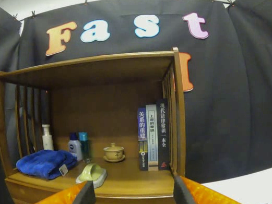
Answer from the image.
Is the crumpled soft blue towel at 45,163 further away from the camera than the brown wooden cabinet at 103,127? no
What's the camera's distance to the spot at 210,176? 100.9 centimetres.
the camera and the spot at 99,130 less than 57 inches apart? yes
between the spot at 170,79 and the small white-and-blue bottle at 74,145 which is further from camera The small white-and-blue bottle at 74,145 is the more distant one.
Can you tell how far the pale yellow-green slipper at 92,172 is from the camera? Roughly 44.8 centimetres.
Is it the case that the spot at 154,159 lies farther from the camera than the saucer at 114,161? no
